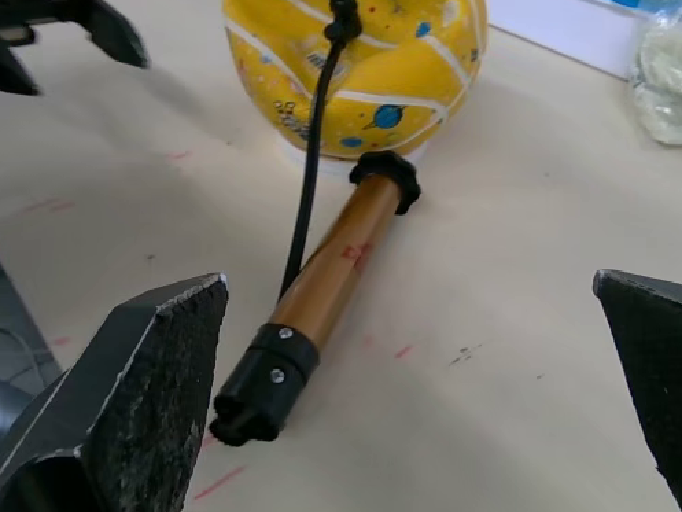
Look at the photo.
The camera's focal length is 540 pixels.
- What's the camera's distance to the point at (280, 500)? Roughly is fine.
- ~0.22 meters.
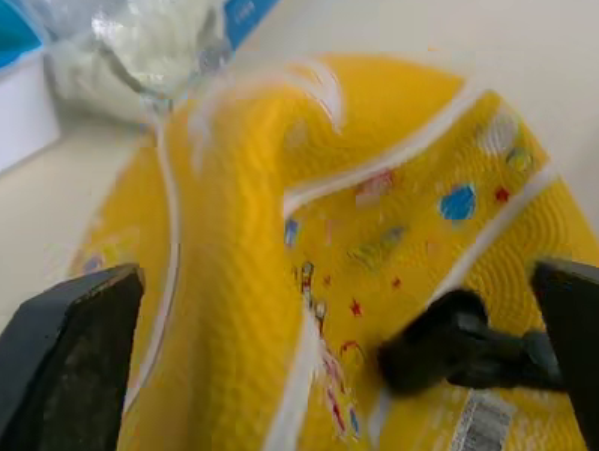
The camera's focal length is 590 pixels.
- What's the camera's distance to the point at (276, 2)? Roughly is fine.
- ~0.54 meters.
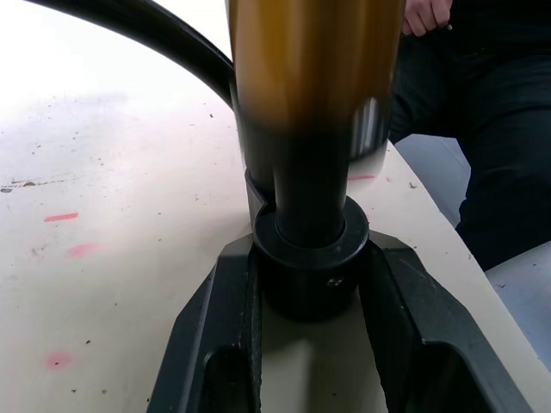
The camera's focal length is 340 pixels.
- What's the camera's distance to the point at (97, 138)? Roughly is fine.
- ~0.14 meters.
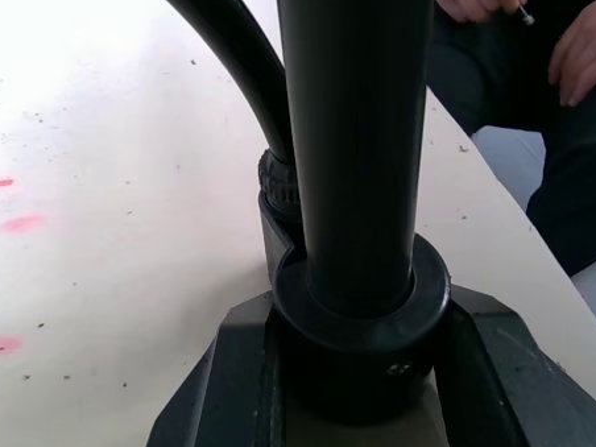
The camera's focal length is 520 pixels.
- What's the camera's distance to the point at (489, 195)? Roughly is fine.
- ~0.13 meters.
